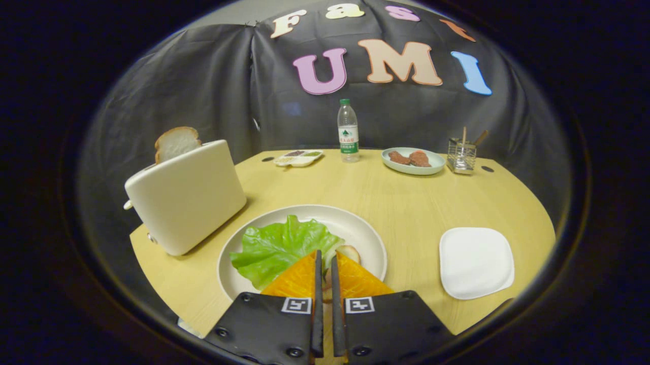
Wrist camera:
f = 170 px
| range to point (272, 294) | 7.5 cm. |
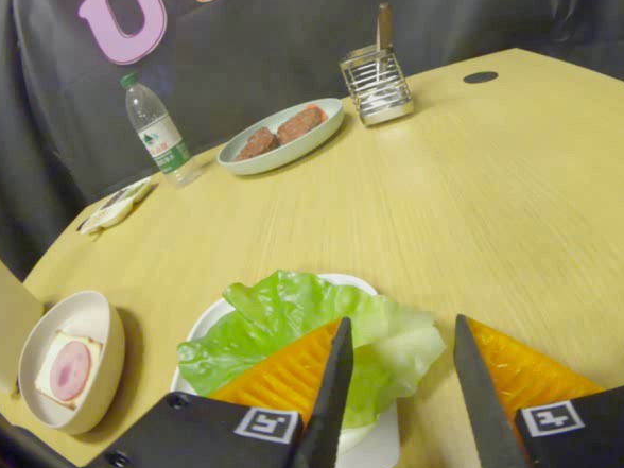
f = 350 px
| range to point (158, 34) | 71.4 cm. |
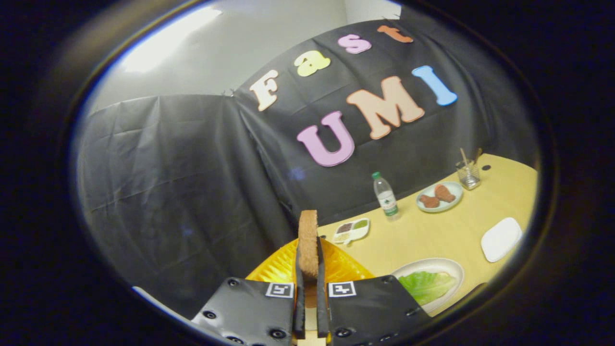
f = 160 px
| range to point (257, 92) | 104.5 cm. |
